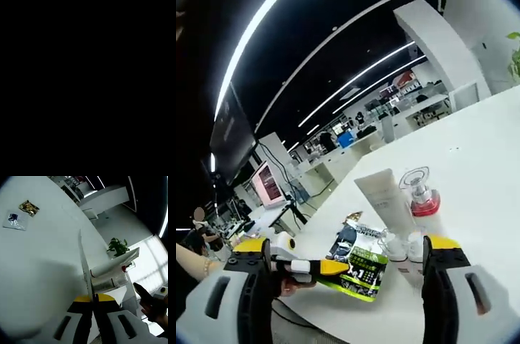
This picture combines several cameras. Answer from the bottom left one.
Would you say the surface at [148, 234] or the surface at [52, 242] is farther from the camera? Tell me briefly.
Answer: The surface at [148, 234].
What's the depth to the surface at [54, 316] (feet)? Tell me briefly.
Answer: The camera is 0.3 ft from the surface at [54, 316].
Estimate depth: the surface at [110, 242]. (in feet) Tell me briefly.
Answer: Around 3.5 ft.
